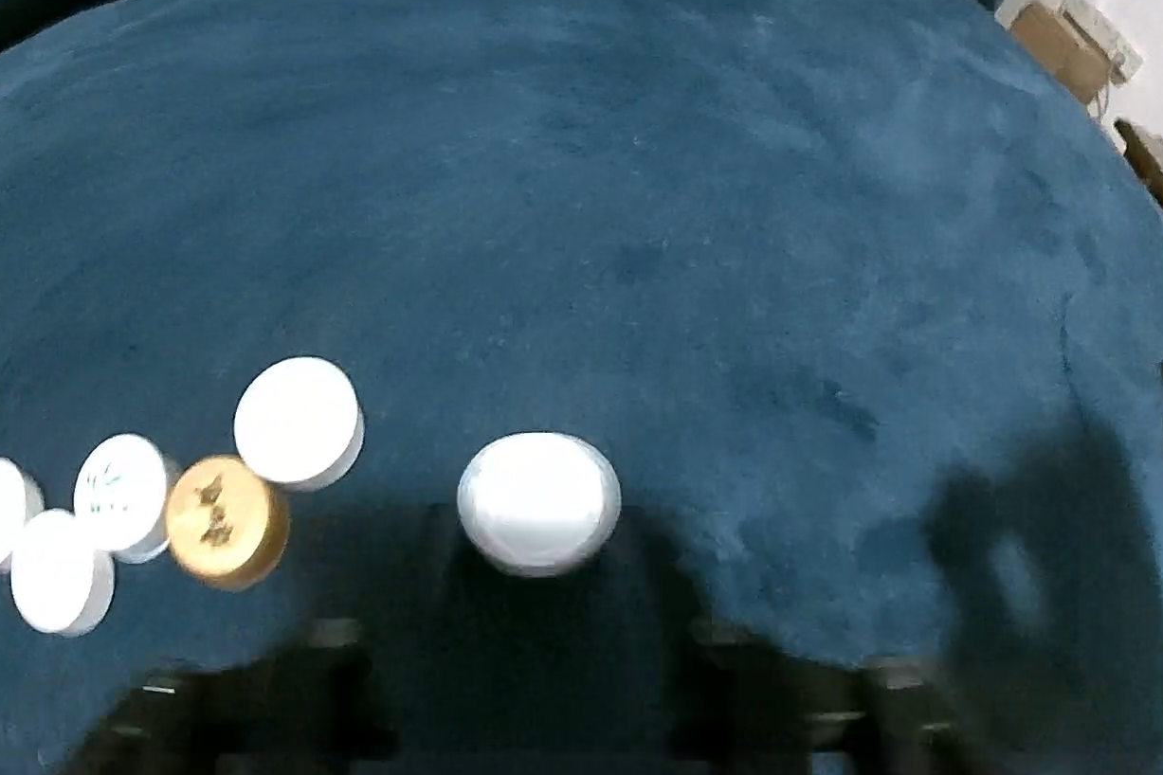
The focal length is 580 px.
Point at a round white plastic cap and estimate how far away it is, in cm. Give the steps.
Position in the image: (539, 514)
Endpoints: (457, 504), (621, 504)
Size in pixels = 621 - 457 = 164 px
Actual size ≈ 3.4 cm
Distance from the camera = focal length × actual size / size in pixels = 580 × 3.4 / 164 = 12.0 cm
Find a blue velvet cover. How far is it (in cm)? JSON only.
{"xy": [633, 173], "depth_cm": 18.3}
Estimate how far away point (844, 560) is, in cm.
12.4
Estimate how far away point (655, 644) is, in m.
0.12
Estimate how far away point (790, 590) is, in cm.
12.1
